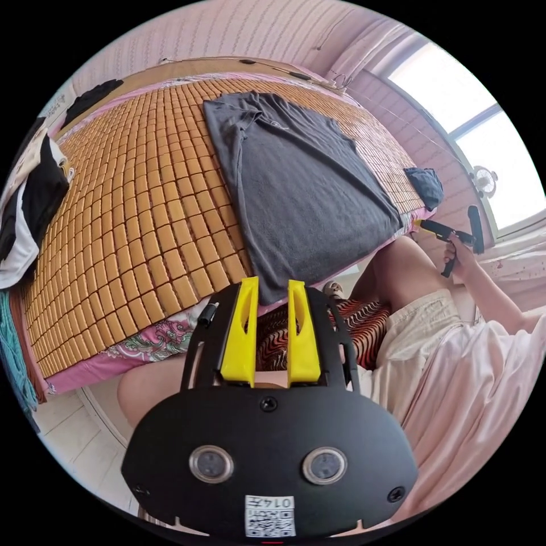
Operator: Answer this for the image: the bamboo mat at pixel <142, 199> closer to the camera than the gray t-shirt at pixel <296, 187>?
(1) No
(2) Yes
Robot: (2)
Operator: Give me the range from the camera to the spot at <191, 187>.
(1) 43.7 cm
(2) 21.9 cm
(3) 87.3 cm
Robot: (2)
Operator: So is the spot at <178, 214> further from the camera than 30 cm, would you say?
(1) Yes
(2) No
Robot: (2)
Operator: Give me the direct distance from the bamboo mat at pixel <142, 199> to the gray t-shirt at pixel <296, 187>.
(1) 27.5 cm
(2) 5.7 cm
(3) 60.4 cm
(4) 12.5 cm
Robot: (1)
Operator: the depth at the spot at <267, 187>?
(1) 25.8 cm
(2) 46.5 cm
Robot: (1)
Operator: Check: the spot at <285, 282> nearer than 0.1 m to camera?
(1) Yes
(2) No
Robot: (2)
